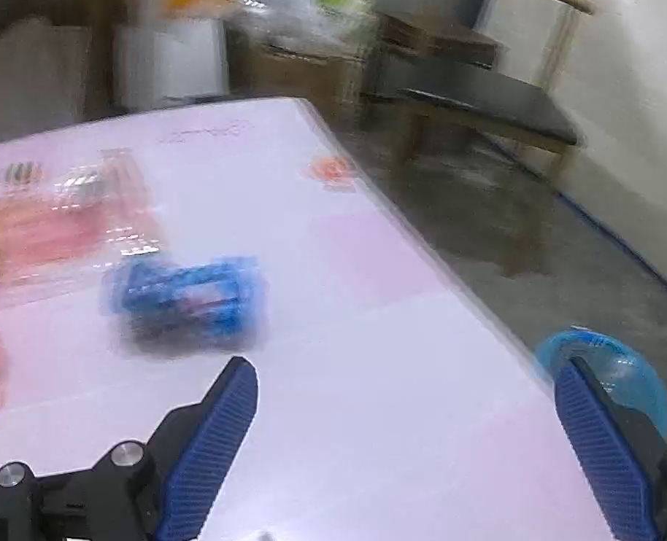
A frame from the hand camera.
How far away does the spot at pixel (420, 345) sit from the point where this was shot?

0.271 meters

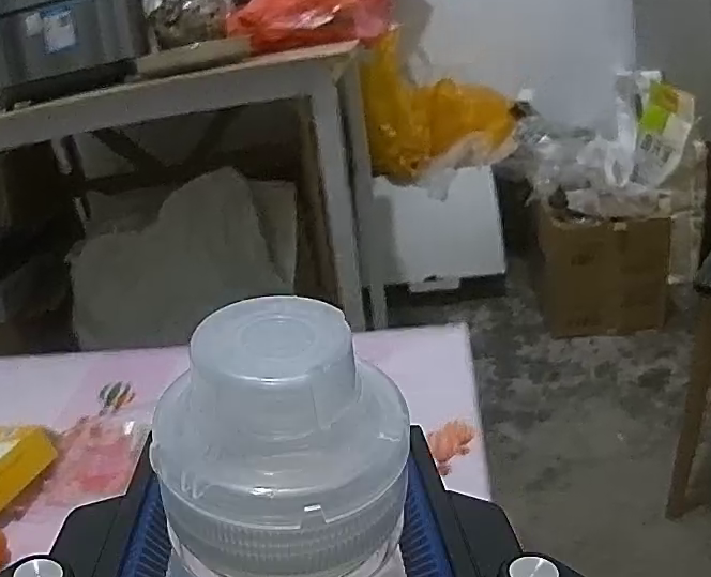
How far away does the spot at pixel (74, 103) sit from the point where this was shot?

0.818 meters

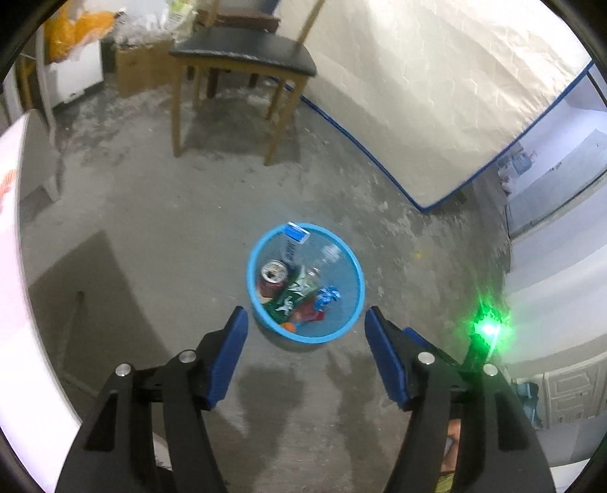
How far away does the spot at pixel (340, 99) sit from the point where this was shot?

0.960 meters

